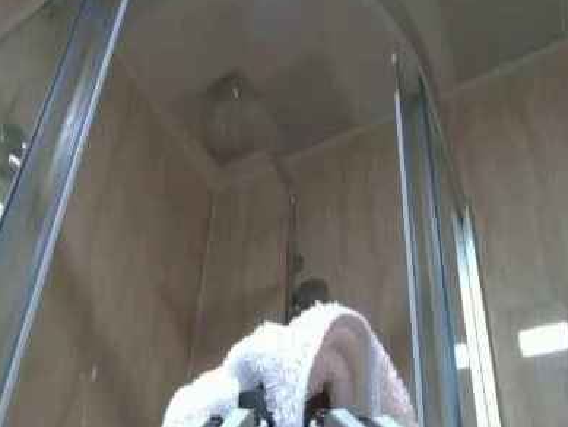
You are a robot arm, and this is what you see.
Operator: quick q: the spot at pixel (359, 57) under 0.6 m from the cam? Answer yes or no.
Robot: no
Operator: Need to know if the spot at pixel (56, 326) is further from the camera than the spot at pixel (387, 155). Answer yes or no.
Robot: no
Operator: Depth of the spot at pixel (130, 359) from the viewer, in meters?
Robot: 1.24 m
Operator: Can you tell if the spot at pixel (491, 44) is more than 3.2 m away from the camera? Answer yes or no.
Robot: no
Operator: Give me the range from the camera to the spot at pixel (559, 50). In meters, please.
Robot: 1.36 m
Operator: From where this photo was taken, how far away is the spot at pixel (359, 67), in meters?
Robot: 1.40 m
